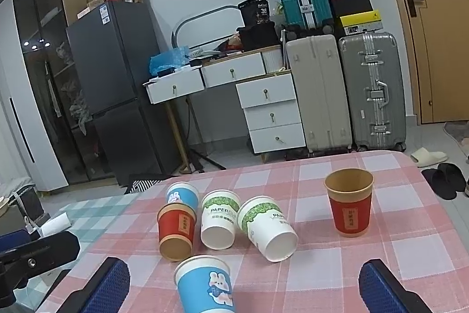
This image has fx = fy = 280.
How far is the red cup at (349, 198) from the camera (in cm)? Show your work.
Actual size ≈ 10.2 cm
Edge pixels: (349, 168), (349, 236)
Size in pixels = 236 − 168 = 68 px
Distance = focal length × actual size ÷ size in pixels = 280 × 10.2 ÷ 68 = 42.0 cm
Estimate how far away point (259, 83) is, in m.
1.748
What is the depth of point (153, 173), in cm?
233.4
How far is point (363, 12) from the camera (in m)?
1.491
